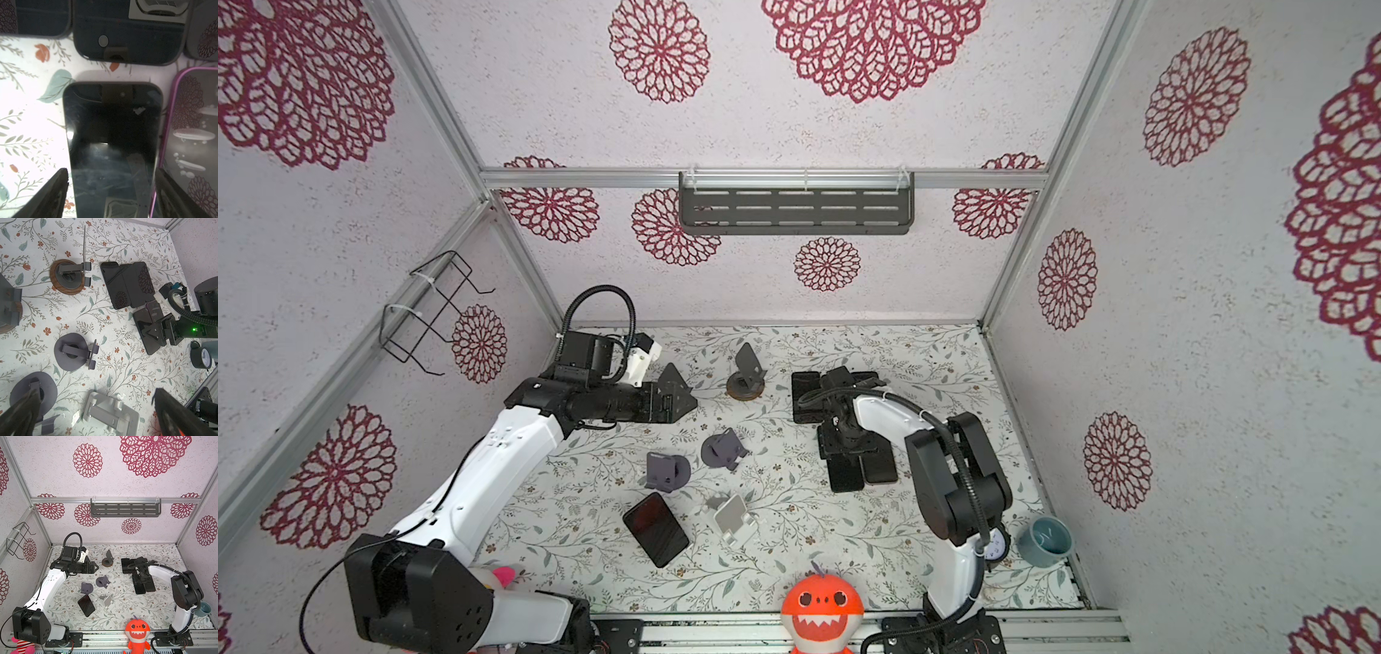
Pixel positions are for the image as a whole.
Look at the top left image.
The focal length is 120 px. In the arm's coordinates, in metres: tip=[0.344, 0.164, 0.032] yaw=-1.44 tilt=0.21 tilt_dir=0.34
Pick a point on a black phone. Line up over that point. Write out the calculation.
Black phone: at (112, 122)
Spot straight below the gripper: (110, 167)
Gap right in the picture ~ 0.002 m
Gap up in the picture ~ 0.038 m
Picture right, in the arm's axes = (cos(yaw), sin(yaw)) = (cos(-1.44), sin(-1.44)) = (0.130, -0.991)
Picture up, in the arm's axes = (-sin(yaw), cos(yaw)) = (0.991, 0.130)
Move = gap right * picture right + gap up * picture up = 0.002 * (0.130, -0.991) + 0.038 * (0.991, 0.130) = (0.038, 0.003) m
Goal = tip + move = (0.344, 0.164) + (0.038, 0.003) = (0.382, 0.167) m
Distance to move = sqrt(0.038**2 + 0.003**2) = 0.038 m
Lined up before moving (within 0.02 m)? 0.038 >= 0.02, so no
